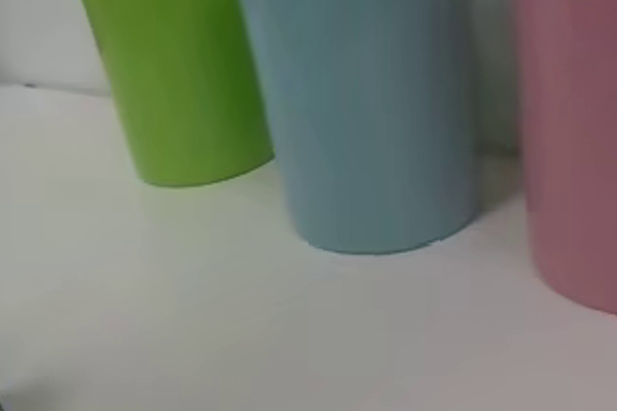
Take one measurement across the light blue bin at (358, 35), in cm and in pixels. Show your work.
True size ≈ 14.2 cm
Edge pixels: (265, 97), (471, 51)
Apparent size = √((471 − 265)² + (97 − 51)²) = 211 px
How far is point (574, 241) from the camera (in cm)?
46.6
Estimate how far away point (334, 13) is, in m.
0.49
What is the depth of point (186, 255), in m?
0.62
